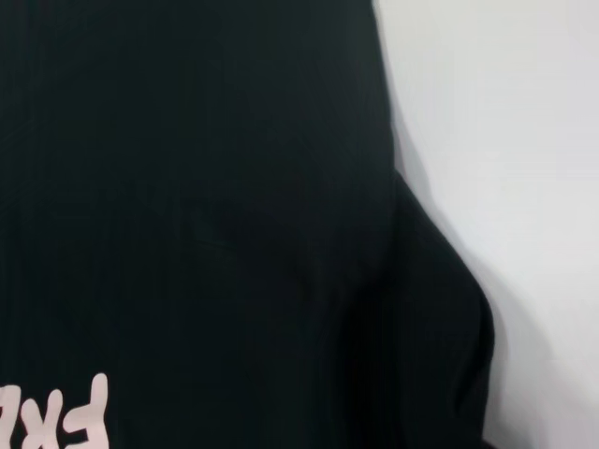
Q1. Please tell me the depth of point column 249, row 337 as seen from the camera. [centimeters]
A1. 26.9 cm

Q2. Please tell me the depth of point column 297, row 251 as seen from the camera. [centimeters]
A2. 27.0 cm

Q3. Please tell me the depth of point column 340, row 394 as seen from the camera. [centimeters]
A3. 23.7 cm

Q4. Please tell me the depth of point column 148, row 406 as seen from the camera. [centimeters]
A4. 28.8 cm

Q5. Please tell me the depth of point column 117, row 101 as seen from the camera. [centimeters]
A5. 37.7 cm

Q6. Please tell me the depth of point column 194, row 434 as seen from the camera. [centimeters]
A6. 26.9 cm

